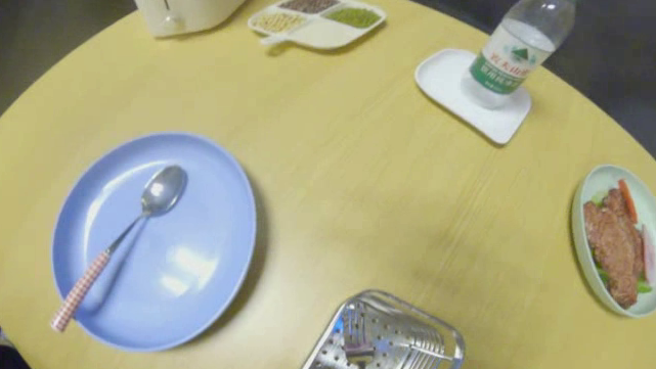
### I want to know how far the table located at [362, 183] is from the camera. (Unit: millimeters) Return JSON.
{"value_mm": 313}

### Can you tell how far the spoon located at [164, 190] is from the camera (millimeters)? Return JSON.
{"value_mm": 293}

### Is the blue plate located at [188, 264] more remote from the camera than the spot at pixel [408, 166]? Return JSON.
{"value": false}

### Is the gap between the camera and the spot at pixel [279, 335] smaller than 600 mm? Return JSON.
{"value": true}

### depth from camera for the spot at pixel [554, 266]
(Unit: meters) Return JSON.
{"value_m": 0.28}

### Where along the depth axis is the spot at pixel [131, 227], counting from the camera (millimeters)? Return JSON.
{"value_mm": 261}

